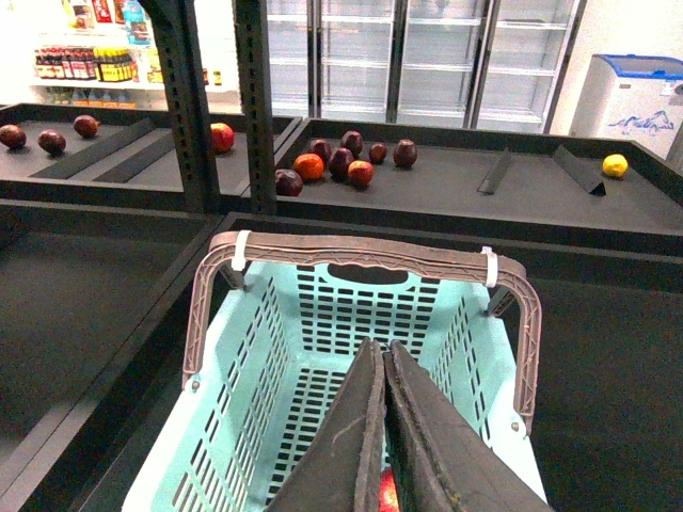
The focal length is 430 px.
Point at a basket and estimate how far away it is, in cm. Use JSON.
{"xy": [267, 368], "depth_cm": 52.9}
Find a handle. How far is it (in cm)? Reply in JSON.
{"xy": [428, 261], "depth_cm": 34.4}
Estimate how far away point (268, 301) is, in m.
0.538
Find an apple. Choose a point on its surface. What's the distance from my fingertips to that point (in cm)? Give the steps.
Where the fingertips would meet: pixel (378, 351), depth ~ 10.2 cm
Apple: pixel (361, 171), depth ~ 120.4 cm
Ahead = object depth - fingertip depth = 120.4 - 10.2 = 110.2 cm
Right of the fingertips ~ 4.8 cm
Down from the fingertips ~ -27.6 cm
Straight-line distance = sqrt(ahead**2 + right**2 + down**2) = sqrt(110.2**2 + 4.8**2 + (-27.6)**2) = 113.7 cm
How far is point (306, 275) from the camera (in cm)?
57.8
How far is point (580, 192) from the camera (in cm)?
123.7
